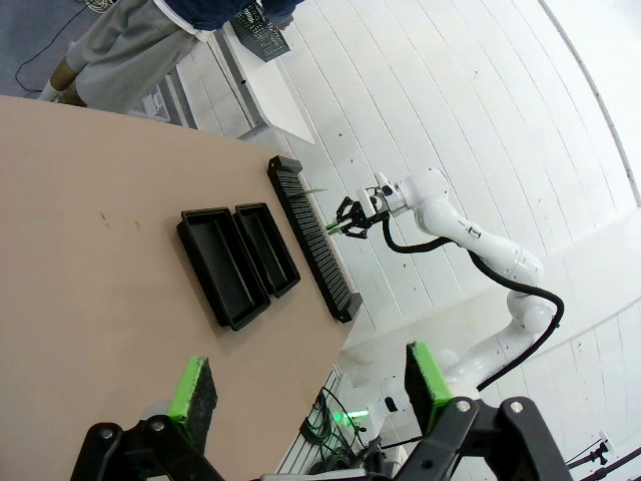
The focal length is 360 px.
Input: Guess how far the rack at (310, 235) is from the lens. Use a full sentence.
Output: The rack at (310, 235) lies at roughly 98.9 centimetres from the camera.
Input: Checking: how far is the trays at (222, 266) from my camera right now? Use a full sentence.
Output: The trays at (222, 266) have a depth from the camera of 58.9 centimetres.
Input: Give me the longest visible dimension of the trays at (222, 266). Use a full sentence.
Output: Judging from the image, the trays at (222, 266) are about 19.2 centimetres long.
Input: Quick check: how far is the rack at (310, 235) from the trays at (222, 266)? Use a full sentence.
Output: A straight line from the rack at (310, 235) to the trays at (222, 266) would be 42.8 centimetres long.
